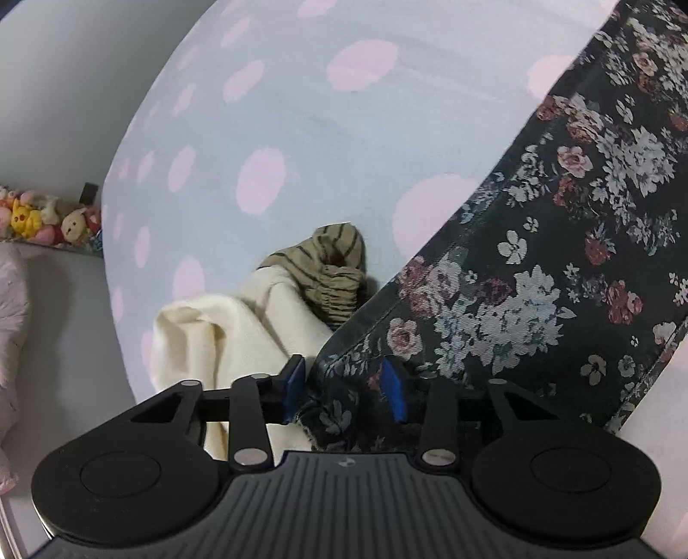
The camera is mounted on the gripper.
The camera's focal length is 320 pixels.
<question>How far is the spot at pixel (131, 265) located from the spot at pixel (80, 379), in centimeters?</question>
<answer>84.6</answer>
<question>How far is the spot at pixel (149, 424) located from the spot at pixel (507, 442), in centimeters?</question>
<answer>8.3</answer>
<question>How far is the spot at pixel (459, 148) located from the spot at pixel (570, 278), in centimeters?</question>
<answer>11.1</answer>
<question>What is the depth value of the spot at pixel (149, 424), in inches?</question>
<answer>2.5</answer>
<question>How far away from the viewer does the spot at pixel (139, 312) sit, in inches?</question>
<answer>15.7</answer>
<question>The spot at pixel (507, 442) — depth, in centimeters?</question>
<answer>6.0</answer>
